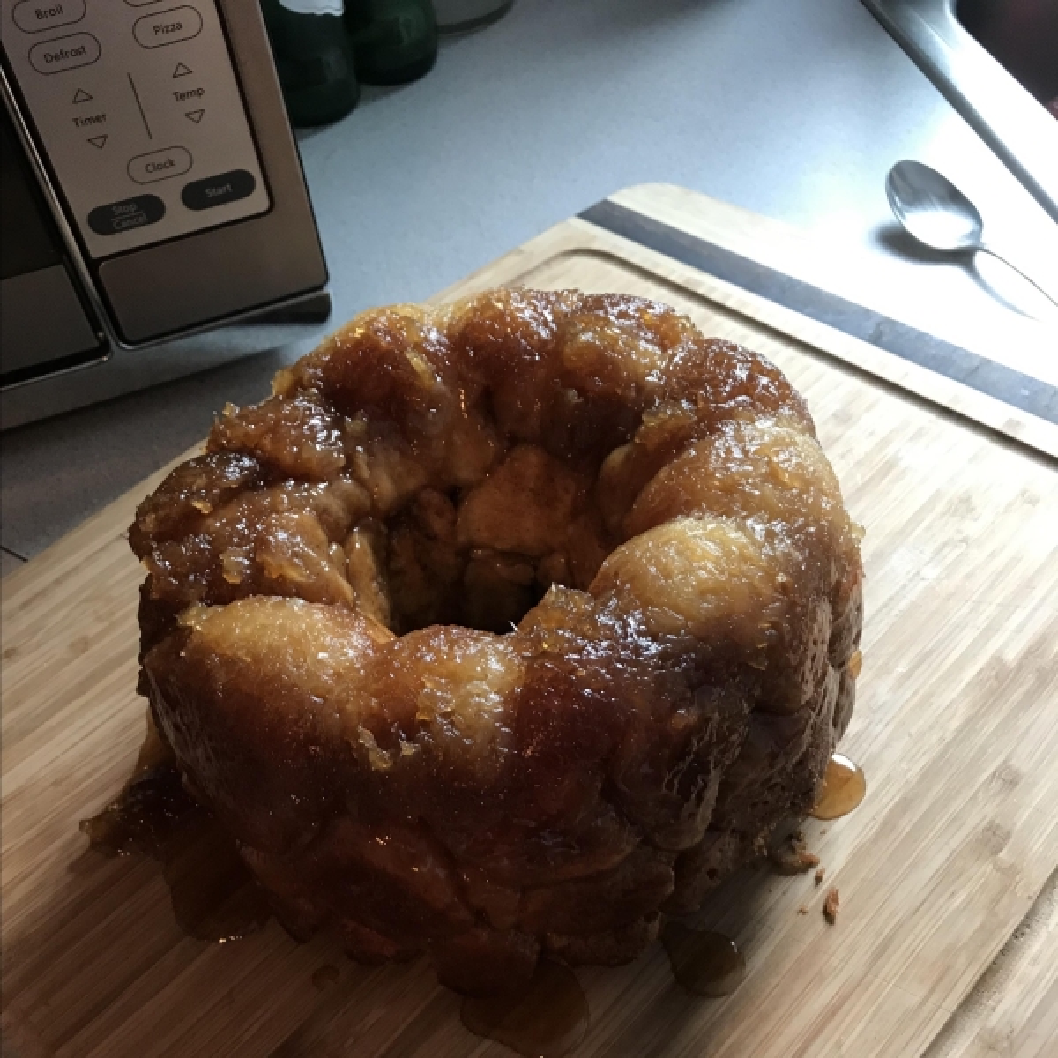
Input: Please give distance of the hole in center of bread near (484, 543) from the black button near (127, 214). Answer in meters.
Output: Around 0.205m
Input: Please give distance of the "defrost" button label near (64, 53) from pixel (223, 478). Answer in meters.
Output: Around 0.184m
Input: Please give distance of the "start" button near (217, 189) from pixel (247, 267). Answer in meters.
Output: Around 0.041m
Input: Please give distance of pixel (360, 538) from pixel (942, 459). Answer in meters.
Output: Around 0.235m
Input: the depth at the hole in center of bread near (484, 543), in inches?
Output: Around 23.4in
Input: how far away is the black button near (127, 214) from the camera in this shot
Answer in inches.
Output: Around 26.6in
